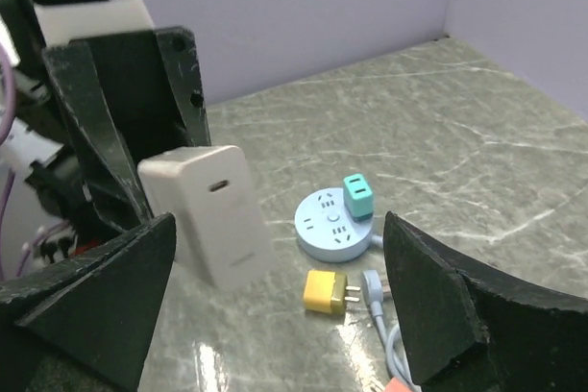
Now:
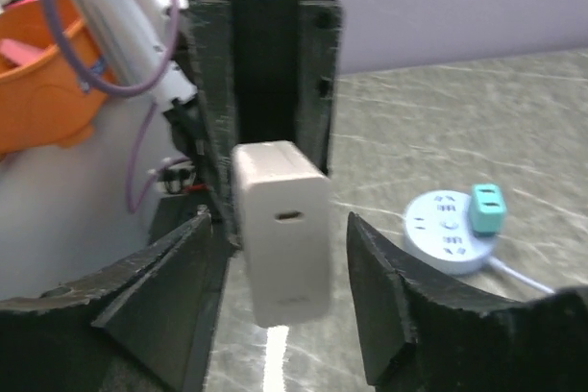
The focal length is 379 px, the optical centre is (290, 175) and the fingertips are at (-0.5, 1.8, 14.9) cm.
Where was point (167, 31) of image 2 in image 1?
[3, 90]
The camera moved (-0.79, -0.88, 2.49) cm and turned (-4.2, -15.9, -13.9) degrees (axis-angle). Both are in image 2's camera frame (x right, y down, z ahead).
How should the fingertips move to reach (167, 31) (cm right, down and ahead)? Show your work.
Match in image 1: (3, 90)
Lens distortion: small
Corrected for the turn = (3, 90) rotated by (4.2, 15.9, 13.9) degrees = (164, 27)
Parallax in y = 27 - 31 = -4 px, too small to triangulate
Estimated depth ~ 33.8 cm
Right of the camera ~ -11.1 cm
Down from the camera ~ -13.0 cm
From the fingertips = (right, down, depth) - fingertips = (-11.1, -13.0, 33.8) - (-0.5, 1.8, 14.9) = (-10.6, -14.8, 18.9) cm
Would closing now pinch that exact spot? no
